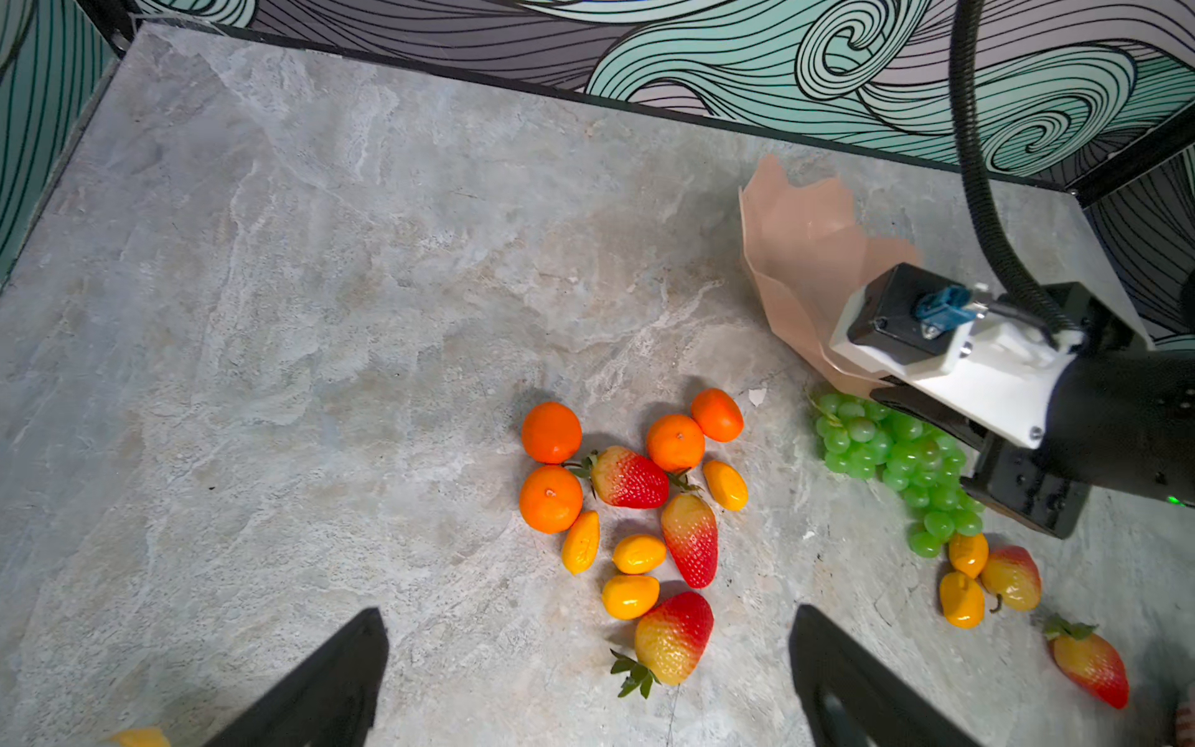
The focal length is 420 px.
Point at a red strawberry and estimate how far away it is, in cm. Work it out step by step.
Position in the image: (686, 517)
Edges: (667, 547), (717, 534)
Size in the image = sqrt((717 - 667)**2 + (547 - 534)**2) = 52 px
True size ~ 3.6 cm
Depth = focal length * true size / size in the image = 420 * 3.6 / 52 = 29.1 cm
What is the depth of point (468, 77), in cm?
45.0
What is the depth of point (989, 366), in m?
0.18
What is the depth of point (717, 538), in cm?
30.2
